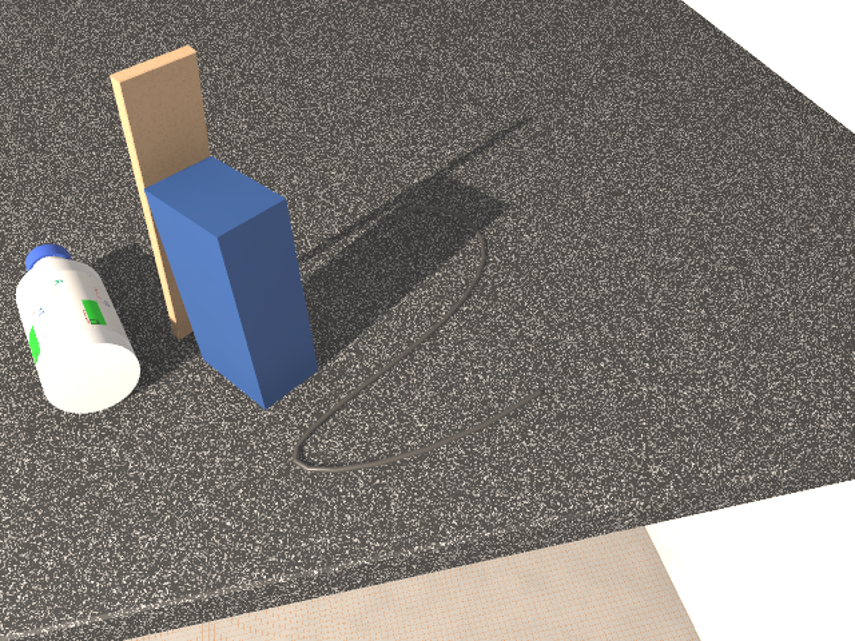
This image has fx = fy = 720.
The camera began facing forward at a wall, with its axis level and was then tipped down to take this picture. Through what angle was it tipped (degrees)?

44

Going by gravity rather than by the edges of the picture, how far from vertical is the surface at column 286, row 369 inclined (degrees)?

0

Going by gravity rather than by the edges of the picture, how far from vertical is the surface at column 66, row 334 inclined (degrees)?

83

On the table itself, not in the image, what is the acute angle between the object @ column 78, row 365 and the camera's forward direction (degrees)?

31

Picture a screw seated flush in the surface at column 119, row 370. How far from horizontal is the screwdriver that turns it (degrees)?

0

